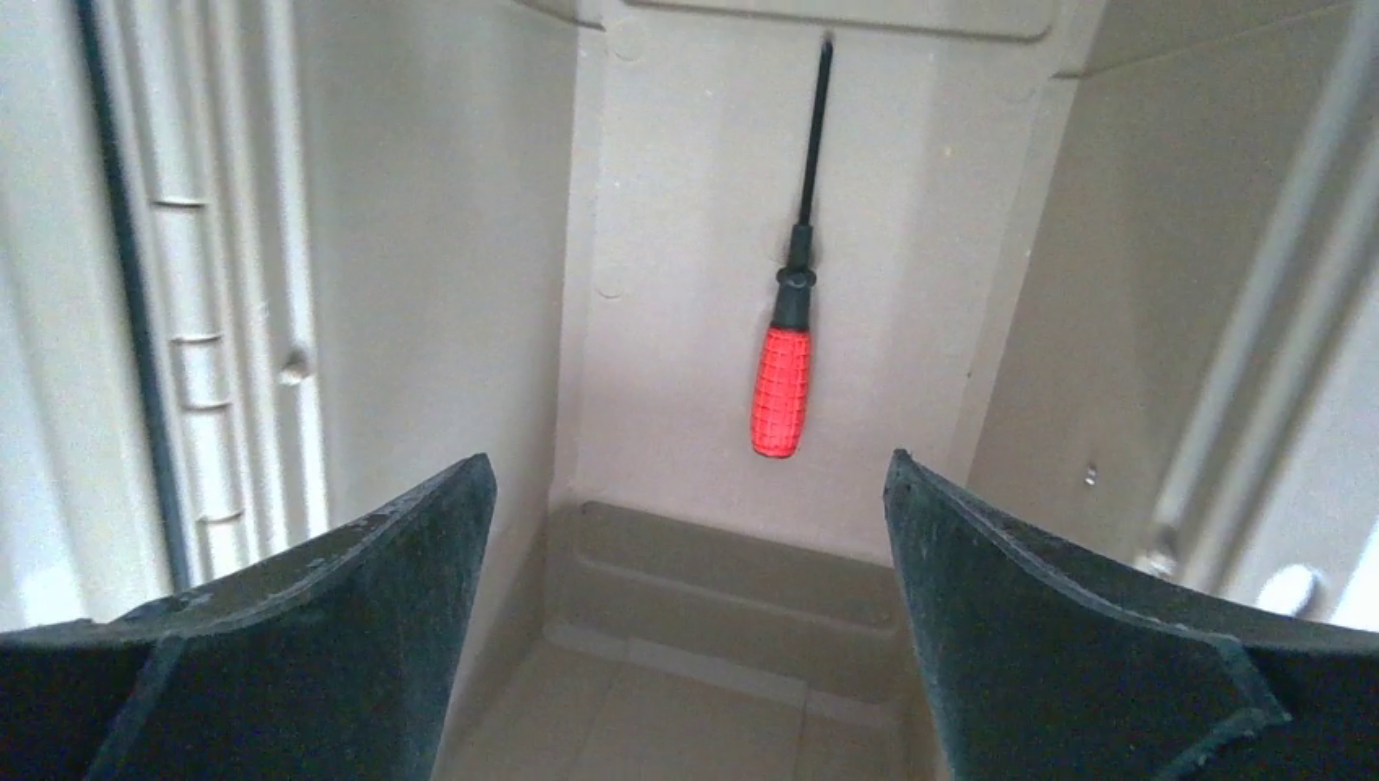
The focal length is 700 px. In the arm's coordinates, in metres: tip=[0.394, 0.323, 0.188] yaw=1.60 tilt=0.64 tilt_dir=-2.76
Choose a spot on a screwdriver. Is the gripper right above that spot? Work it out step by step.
Screwdriver: at (783, 373)
Going straight down, the gripper lands at: (782, 326)
Gap right in the image ≈ 0.001 m
Gap up in the image ≈ -0.019 m
Image right, in the arm's axes = (cos(yaw), sin(yaw)) = (cos(1.60), sin(1.60)) = (-0.029, 1.000)
Image up, in the arm's axes = (-sin(yaw), cos(yaw)) = (-1.000, -0.029)
Move = gap right × image right + gap up × image up = 0.001 × (-0.029, 1.000) + (-0.019) × (-1.000, -0.029) = (0.019, 0.002) m
New position = tip + move = (0.394, 0.323) + (0.019, 0.002) = (0.413, 0.325) m
Length of the move = √(0.019² + 0.002²) = 0.019 m
Lined up (within 0.02 m)? 0.019 < 0.02, so yes
